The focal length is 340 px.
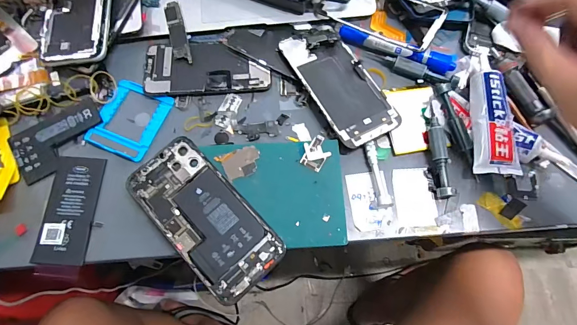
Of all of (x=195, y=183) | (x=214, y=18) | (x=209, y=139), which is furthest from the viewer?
(x=214, y=18)

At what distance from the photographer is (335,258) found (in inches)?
40.86

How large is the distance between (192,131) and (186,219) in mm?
103

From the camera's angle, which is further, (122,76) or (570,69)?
(122,76)

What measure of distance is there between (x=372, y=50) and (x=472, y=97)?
0.122 m

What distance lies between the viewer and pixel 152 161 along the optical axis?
1.115ft

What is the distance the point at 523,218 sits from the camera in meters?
0.339

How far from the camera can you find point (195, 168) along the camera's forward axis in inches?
13.37

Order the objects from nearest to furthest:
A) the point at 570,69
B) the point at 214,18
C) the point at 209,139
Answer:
the point at 570,69, the point at 209,139, the point at 214,18

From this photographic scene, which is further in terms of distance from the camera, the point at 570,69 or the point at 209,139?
the point at 209,139

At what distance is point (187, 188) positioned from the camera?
13.04 inches

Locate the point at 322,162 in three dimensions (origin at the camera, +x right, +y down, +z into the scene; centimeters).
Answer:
(3.4, 0.0, 34.5)

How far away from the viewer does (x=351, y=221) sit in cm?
34.0

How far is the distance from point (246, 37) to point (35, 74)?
0.246 metres

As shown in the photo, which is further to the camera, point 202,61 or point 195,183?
point 202,61

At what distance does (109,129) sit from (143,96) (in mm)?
52

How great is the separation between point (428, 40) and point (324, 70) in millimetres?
116

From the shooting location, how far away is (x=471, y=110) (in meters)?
0.362

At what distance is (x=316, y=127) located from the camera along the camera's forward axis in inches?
14.73

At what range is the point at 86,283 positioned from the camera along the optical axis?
2.687 feet

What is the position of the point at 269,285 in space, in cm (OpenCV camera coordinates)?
(-5.5, 35.7, 97.6)

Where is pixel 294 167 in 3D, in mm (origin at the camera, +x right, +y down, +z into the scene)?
(6, 5, 344)

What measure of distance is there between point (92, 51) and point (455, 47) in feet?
1.373
